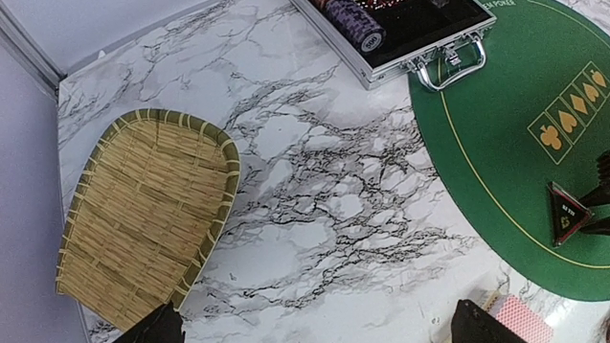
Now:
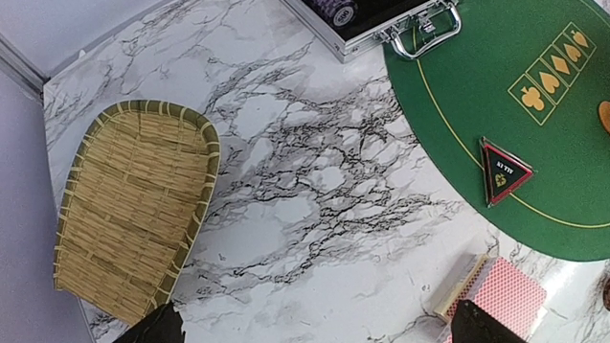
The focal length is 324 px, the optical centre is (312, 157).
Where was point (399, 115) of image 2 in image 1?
[421, 147]
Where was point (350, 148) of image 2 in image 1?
[370, 177]
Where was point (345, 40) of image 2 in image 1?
[372, 67]
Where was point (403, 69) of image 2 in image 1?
[427, 100]
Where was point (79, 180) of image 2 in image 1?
[90, 184]
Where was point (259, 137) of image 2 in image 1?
[280, 158]
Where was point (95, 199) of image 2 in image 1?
[105, 206]
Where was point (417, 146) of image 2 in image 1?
[437, 179]
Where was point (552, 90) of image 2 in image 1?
[569, 130]
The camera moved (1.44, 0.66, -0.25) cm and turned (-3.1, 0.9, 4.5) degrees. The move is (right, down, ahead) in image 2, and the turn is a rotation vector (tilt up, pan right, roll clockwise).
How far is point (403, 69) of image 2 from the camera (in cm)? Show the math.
Same point in image 1: (427, 100)
Lens distortion: too large to triangulate
Depth by eye ≈ 32.8 cm
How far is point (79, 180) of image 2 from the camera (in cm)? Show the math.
Same point in image 1: (90, 184)
Lens distortion: too large to triangulate
Depth by eye ≈ 27.2 cm
